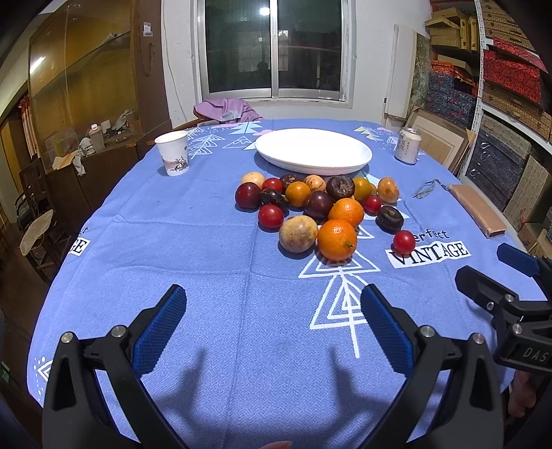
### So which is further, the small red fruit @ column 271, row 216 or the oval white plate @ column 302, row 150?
The oval white plate.

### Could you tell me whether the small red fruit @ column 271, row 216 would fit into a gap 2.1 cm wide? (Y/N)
N.

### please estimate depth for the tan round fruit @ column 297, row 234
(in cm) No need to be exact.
About 23 cm.

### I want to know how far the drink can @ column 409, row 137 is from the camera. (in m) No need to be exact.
About 0.42 m.

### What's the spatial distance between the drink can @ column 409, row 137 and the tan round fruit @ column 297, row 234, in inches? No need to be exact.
About 17 in.

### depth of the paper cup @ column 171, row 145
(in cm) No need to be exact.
About 36 cm.

